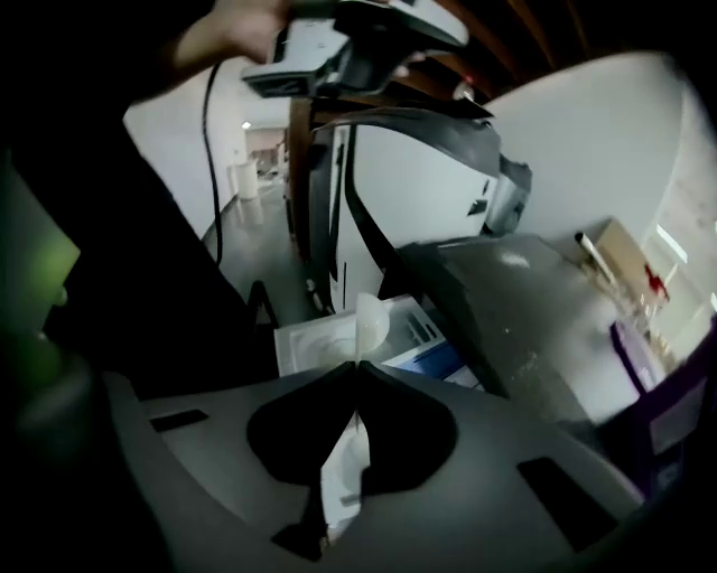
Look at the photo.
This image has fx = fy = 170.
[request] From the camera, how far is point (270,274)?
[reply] 138.2 cm
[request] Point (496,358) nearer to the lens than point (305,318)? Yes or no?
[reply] yes
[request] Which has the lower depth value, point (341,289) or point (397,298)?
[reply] point (397,298)
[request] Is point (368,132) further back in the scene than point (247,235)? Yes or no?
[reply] no
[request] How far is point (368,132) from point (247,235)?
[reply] 210.5 cm
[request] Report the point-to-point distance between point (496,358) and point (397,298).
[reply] 11.9 cm
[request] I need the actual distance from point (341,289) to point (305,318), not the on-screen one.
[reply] 51.7 cm
